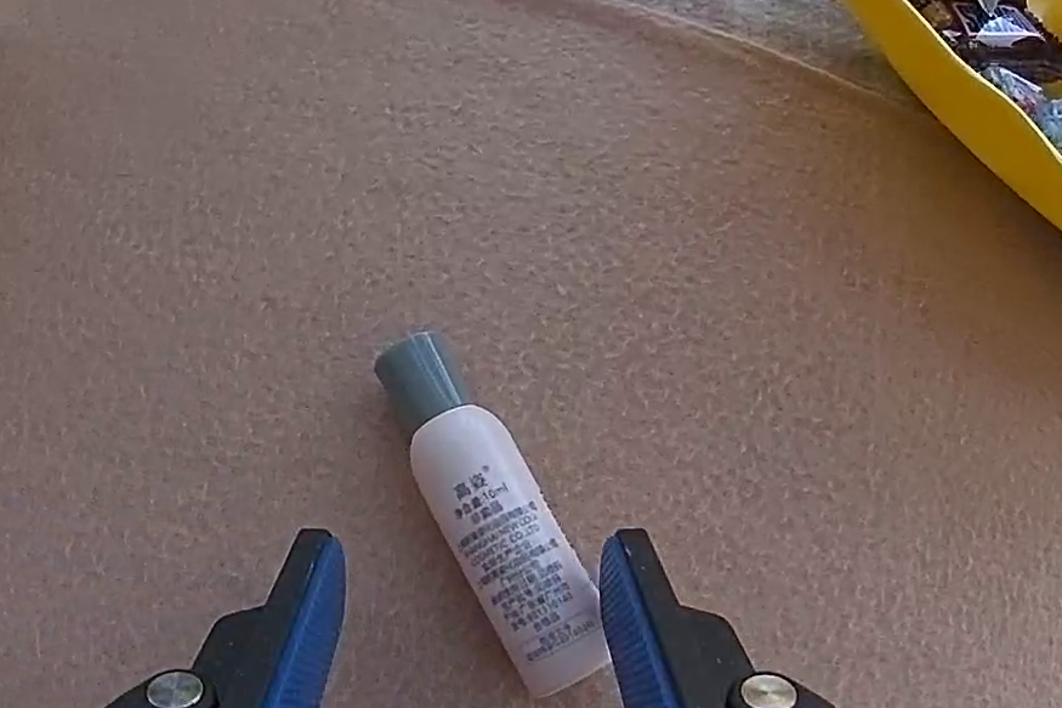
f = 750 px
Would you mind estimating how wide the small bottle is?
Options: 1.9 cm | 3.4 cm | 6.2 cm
1.9 cm
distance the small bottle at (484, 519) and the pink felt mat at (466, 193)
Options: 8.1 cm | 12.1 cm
8.1 cm
